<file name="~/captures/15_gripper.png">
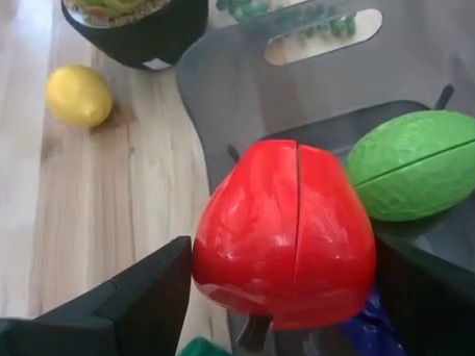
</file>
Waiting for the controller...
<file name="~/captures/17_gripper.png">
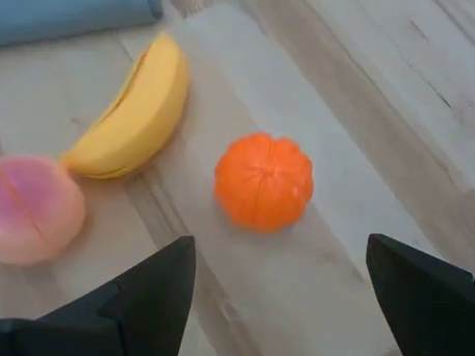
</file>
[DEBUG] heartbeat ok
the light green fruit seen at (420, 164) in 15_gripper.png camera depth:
14.0 centimeters
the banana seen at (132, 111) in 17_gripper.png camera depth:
17.5 centimeters
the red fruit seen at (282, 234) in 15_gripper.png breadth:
5.1 centimeters
